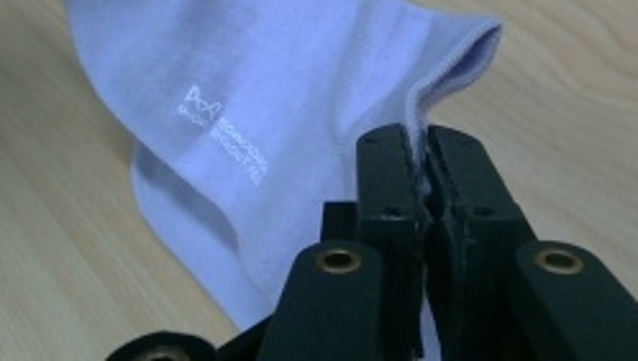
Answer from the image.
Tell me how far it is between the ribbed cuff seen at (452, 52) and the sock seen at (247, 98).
8.7cm or so.

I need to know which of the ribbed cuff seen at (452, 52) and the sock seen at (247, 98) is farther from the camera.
Probably the sock.

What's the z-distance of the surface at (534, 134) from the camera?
I'd estimate 19.7cm.

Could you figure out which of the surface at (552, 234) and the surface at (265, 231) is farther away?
The surface at (552, 234), by depth.

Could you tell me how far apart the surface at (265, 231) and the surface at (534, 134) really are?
Best guess: 10.9cm.

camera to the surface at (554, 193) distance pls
Approximately 18.5cm.

